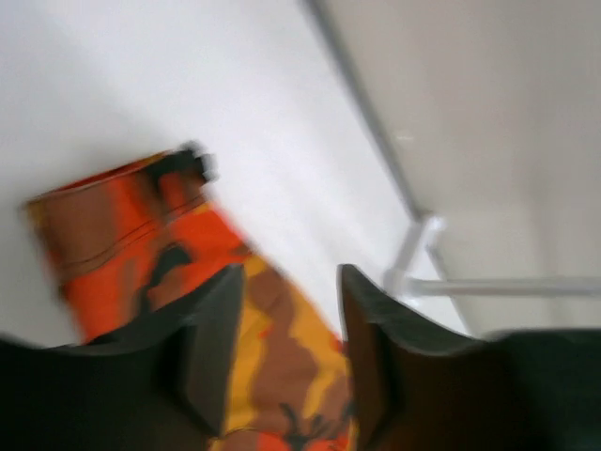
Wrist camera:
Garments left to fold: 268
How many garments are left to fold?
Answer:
268 garments
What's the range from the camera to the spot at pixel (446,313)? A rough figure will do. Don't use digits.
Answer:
Twenty-eight inches
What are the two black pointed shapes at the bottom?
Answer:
They are the fingers of the gripper.
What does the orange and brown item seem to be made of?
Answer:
It seems to be made of fabric.
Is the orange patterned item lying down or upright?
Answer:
Lying down
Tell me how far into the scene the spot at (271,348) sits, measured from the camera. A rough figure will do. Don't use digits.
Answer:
Thirteen inches
